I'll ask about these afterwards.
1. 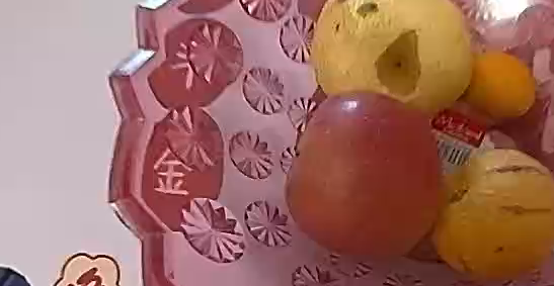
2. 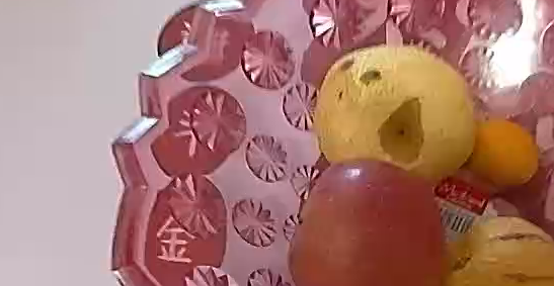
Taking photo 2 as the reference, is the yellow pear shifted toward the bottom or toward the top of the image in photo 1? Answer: toward the top
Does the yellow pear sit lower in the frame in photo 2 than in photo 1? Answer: yes
